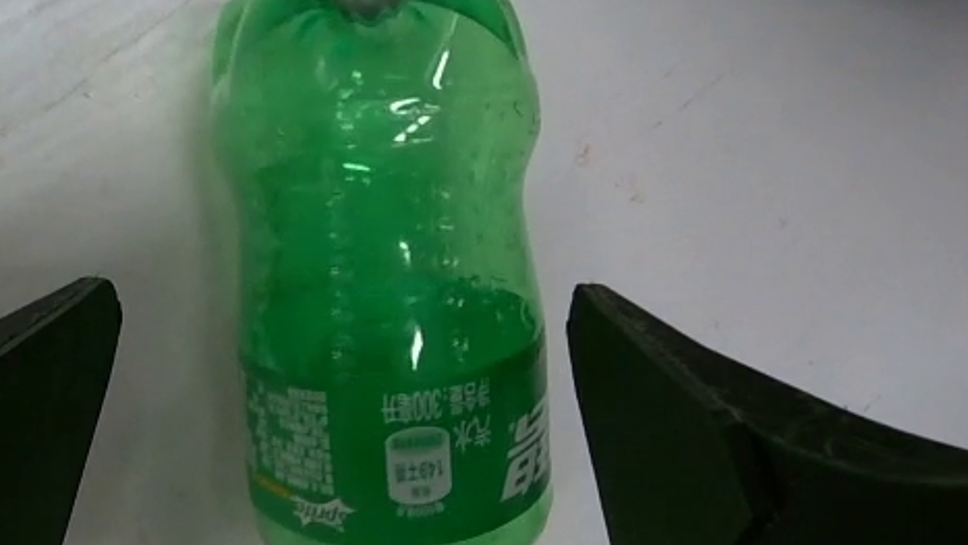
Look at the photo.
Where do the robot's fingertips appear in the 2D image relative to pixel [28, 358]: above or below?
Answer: above
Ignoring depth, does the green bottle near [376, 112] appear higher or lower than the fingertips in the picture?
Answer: higher
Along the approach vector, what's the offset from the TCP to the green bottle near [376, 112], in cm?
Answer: 2.0 centimeters
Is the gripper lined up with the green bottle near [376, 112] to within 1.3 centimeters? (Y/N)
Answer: N
